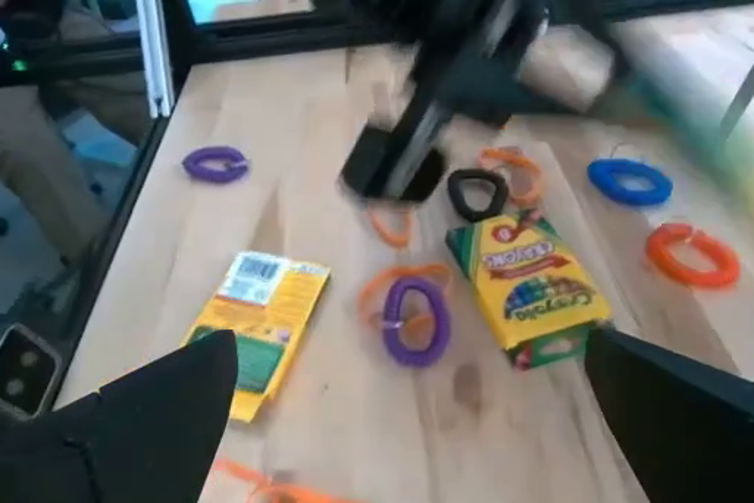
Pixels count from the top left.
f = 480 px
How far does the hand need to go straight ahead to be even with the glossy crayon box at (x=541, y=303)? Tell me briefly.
Around 17.0 centimetres forward.
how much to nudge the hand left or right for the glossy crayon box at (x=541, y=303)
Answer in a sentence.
It comes to 9.0 centimetres right.
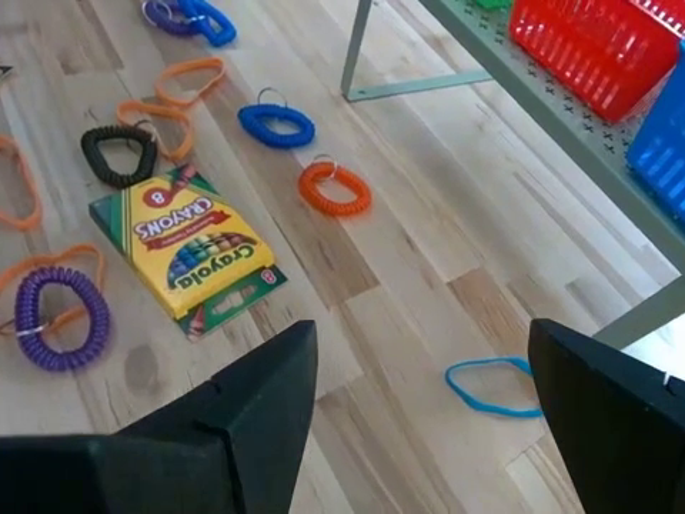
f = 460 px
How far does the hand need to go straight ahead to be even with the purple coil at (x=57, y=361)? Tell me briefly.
Around 10.6 centimetres forward.
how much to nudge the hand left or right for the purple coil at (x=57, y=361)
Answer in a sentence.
It comes to 18.4 centimetres left.
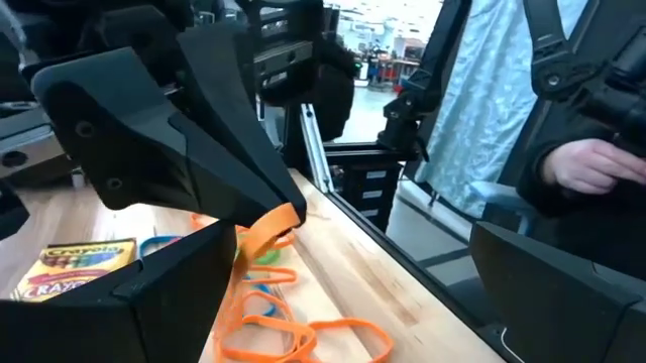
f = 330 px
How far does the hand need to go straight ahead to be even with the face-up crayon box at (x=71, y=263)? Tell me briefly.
Around 13.5 centimetres forward.
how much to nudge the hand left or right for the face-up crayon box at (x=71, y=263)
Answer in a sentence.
It comes to 22.4 centimetres left.
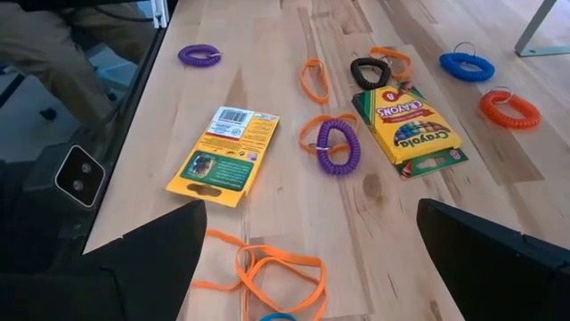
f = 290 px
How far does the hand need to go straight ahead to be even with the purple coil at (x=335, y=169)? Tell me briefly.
Around 14.9 centimetres forward.
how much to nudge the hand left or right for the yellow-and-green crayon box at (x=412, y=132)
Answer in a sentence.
It comes to 10.9 centimetres right.
